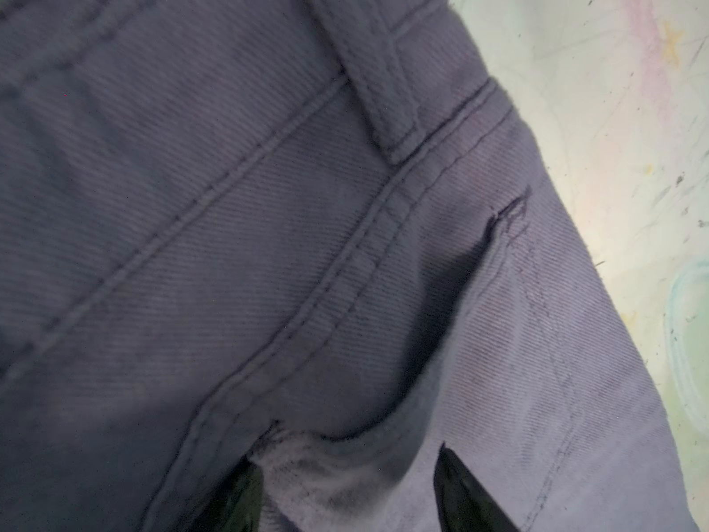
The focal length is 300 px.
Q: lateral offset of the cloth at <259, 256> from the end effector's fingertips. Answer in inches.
left 1.0
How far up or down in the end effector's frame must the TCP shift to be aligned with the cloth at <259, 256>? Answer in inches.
up 2.3
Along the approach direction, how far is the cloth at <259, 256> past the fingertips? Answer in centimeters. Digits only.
1.0
